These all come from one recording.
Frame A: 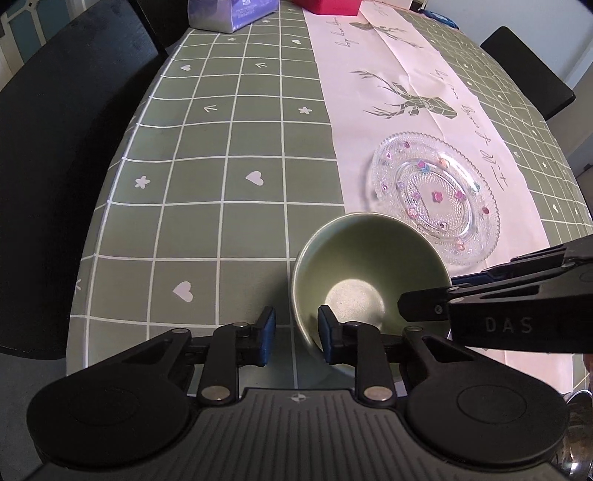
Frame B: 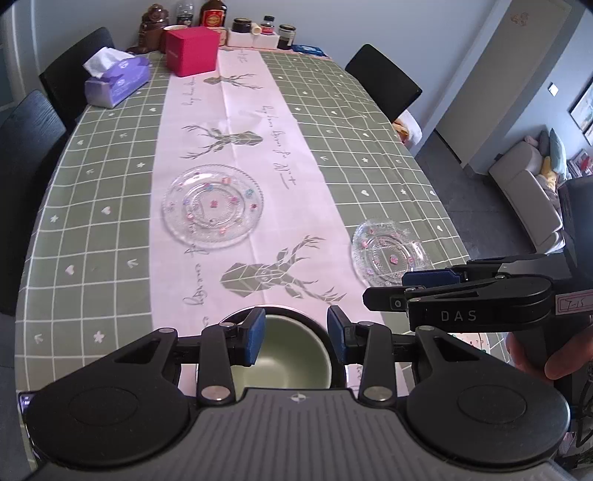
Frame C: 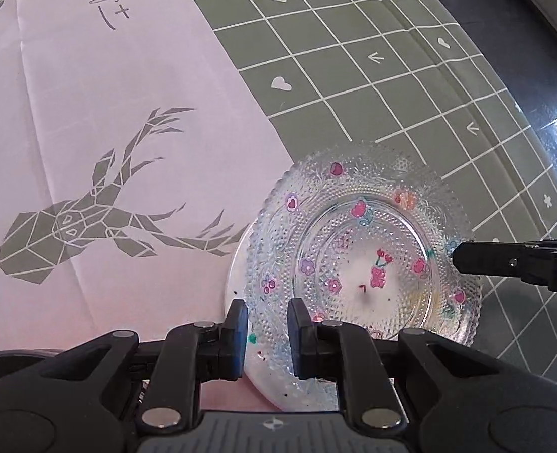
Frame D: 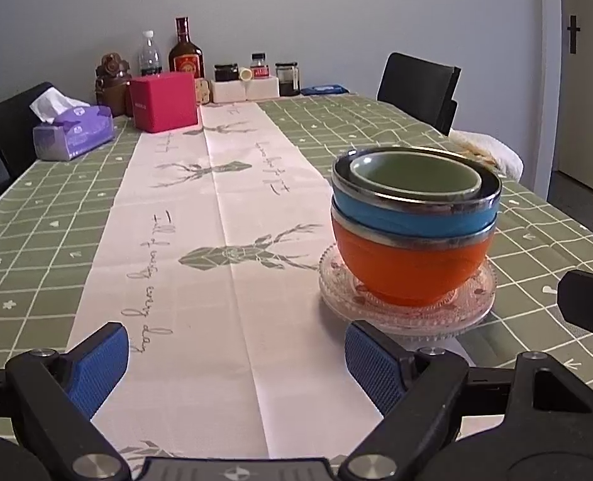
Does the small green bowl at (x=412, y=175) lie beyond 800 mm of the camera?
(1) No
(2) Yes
(1) No
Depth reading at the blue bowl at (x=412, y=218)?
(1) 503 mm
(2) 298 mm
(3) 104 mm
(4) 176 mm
(2) 298 mm
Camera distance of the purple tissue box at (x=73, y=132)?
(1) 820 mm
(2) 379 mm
(1) 820 mm
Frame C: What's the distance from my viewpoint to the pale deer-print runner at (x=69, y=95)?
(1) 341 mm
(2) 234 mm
(2) 234 mm
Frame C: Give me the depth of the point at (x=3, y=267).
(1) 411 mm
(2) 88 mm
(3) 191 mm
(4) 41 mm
(3) 191 mm
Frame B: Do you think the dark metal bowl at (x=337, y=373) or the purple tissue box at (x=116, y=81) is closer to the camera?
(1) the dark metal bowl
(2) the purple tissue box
(1) the dark metal bowl
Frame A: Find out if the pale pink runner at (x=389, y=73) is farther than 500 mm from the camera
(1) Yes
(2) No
(2) No
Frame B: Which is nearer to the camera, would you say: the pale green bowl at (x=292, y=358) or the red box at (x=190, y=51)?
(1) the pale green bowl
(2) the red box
(1) the pale green bowl
